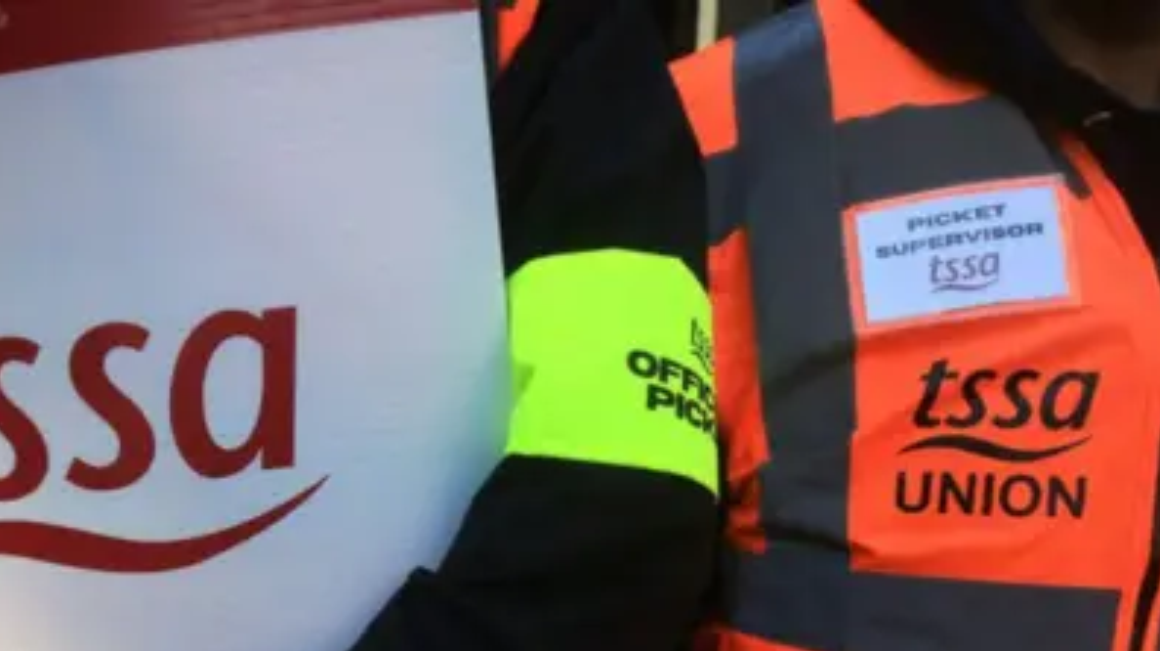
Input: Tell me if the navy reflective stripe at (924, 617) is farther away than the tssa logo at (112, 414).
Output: Yes
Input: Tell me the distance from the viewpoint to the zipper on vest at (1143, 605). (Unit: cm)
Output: 129.8 cm
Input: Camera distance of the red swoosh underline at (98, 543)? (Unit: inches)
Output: 44.1 in
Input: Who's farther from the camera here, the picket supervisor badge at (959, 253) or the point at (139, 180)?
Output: The picket supervisor badge at (959, 253)
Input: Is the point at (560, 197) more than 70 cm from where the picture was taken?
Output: Yes
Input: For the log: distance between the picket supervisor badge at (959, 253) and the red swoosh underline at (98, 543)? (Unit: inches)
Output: 20.8 in
